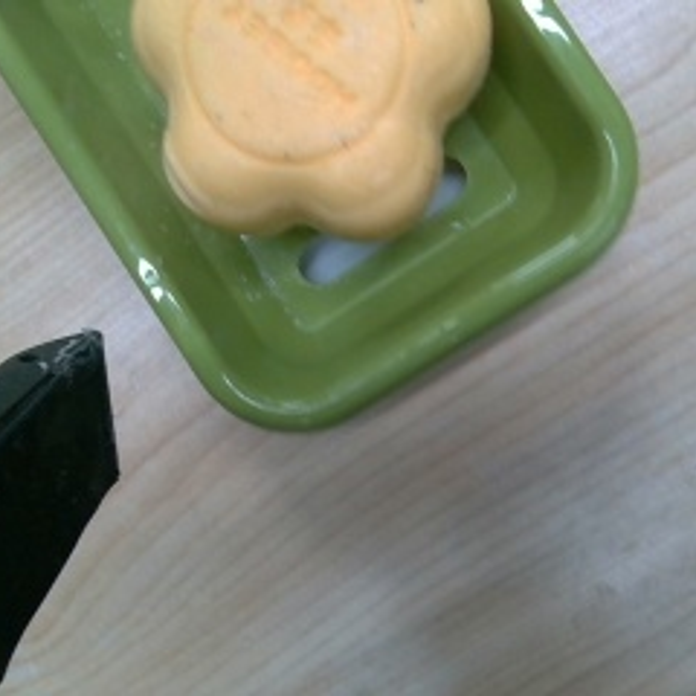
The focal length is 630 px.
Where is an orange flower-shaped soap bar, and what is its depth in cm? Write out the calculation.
Position in the image: (317, 88)
Opposite edges: (169, 118), (453, 118)
Apparent span = 453 − 169 = 284 px
Actual span ≈ 4.8 cm
Depth = focal length × actual span ÷ apparent span = 630 × 4.8 ÷ 284 = 10.6 cm
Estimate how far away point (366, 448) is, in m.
0.158
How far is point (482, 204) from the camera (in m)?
0.144
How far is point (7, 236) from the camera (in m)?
0.165
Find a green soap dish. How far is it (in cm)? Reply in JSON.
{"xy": [303, 346], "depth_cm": 14.2}
